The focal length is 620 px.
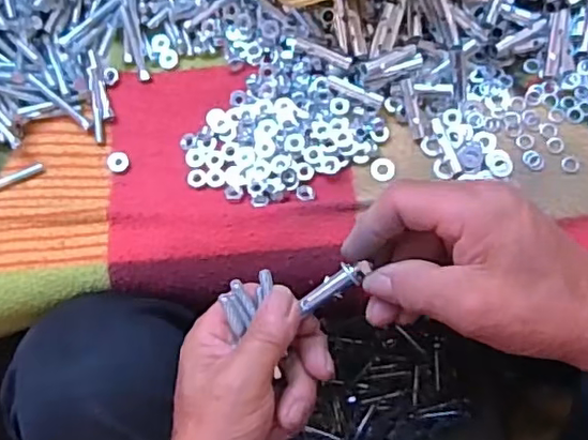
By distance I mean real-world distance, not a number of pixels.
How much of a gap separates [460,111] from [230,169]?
0.17m

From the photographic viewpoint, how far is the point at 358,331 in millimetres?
727

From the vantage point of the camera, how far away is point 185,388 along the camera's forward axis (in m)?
0.36

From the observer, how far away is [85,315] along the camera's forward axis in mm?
412

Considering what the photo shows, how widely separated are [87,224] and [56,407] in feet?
0.45

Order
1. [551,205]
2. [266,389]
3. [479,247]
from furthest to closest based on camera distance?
[551,205] → [266,389] → [479,247]

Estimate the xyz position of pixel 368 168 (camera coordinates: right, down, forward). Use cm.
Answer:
(5.4, -3.7, 46.5)

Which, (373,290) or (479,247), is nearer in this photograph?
(479,247)

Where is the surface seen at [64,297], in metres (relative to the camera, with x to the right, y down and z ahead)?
(-0.169, 0.057, 0.446)

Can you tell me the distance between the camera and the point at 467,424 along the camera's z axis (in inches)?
28.54

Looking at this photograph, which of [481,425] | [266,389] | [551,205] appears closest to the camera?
[266,389]

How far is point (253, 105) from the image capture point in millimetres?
474

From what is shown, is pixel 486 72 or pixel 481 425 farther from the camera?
pixel 481 425

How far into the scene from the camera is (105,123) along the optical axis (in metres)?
0.48

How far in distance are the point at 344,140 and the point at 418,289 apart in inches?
6.46

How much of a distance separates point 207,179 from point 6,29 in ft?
0.62

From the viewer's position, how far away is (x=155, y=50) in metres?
0.49

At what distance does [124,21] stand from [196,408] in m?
0.30

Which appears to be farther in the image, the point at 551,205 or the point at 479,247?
the point at 551,205

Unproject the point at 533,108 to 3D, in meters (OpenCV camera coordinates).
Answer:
(0.174, -0.080, 0.468)

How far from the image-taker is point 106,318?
16.07 inches

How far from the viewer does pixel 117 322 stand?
406mm

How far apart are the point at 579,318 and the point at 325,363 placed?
0.14 metres
